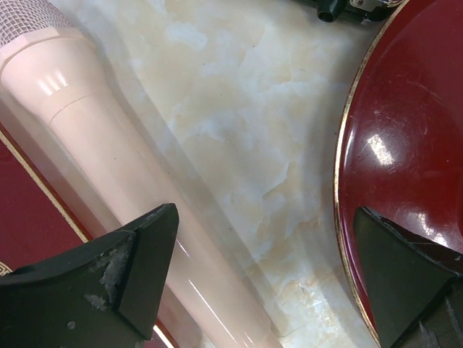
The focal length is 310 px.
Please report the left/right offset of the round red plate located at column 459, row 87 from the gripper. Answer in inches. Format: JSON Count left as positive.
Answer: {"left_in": -4.7}
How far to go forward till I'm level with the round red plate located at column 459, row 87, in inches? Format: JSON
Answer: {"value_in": 3.2}
